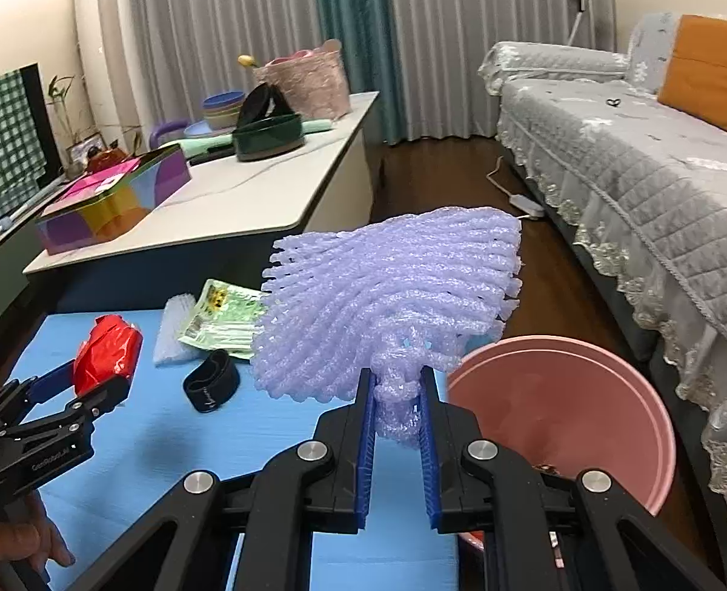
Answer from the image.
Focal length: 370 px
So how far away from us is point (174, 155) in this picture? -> roughly 0.579 m
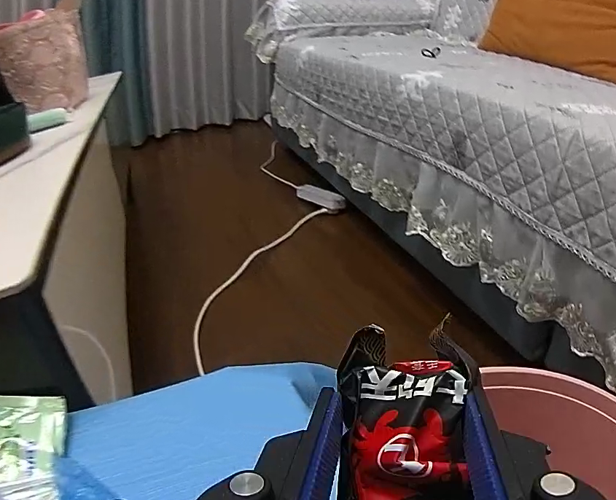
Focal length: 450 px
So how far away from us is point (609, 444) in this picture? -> roughly 0.268 m
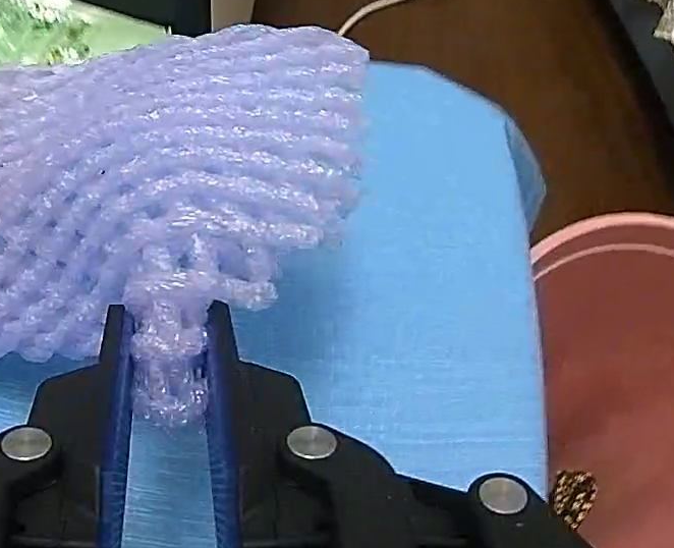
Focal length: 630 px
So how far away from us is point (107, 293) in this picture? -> roughly 0.137 m
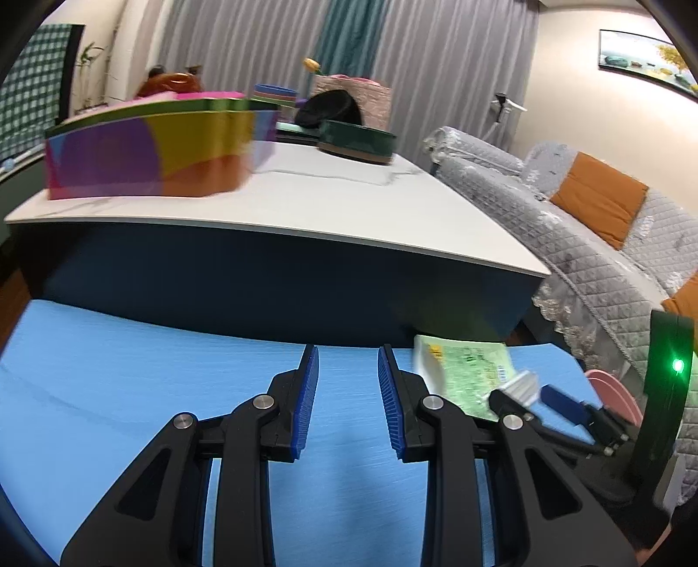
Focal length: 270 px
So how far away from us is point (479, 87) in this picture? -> roughly 1.543 m
